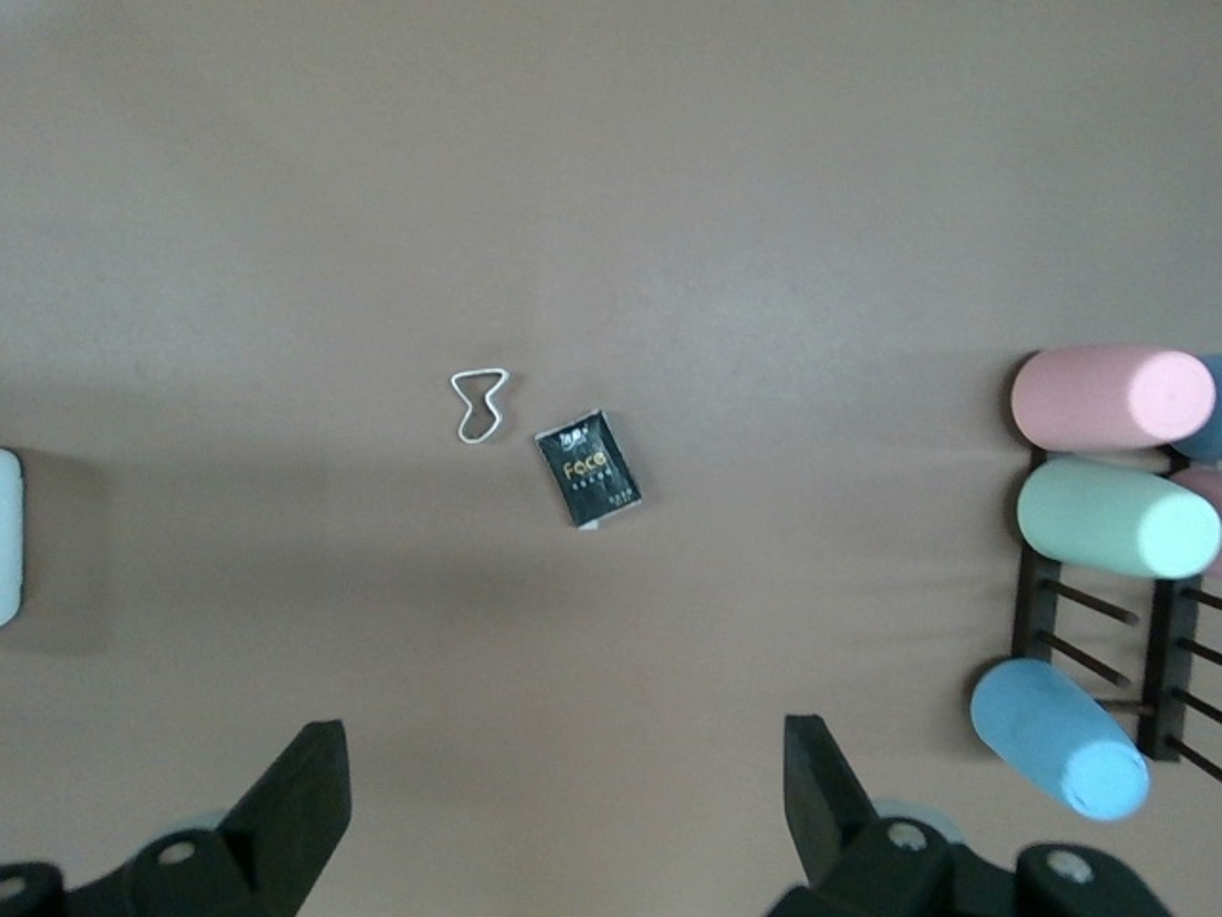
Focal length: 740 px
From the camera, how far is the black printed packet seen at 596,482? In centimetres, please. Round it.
The camera is 53 cm from the black printed packet seen at 596,482.
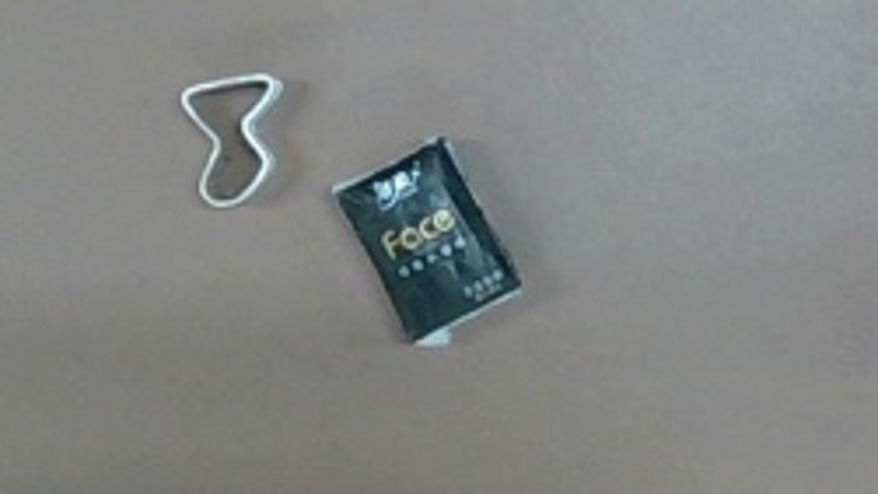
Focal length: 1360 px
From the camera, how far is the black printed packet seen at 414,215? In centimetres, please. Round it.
The camera is 57 cm from the black printed packet seen at 414,215.
